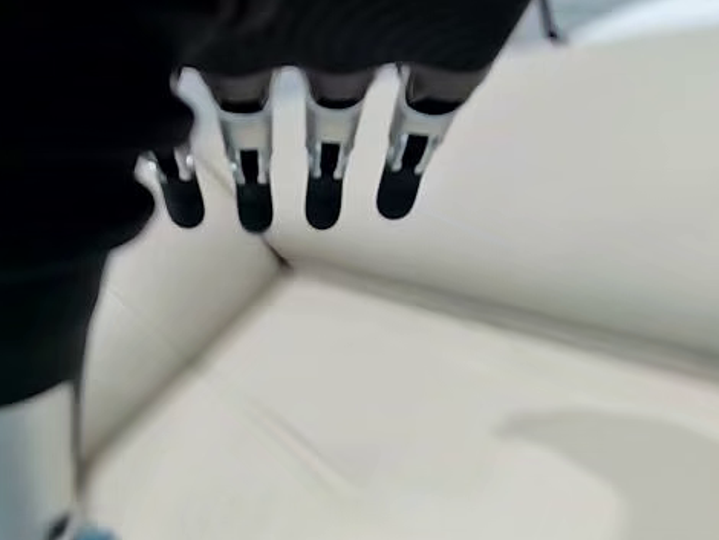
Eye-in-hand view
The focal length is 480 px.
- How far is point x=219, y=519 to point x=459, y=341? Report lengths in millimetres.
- 356 millimetres
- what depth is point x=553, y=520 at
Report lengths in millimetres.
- 402 millimetres
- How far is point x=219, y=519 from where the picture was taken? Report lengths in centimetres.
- 53.9 centimetres
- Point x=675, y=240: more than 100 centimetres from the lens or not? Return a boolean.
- false
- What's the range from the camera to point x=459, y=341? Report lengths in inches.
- 23.3 inches
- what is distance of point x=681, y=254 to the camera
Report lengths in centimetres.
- 41.7 centimetres
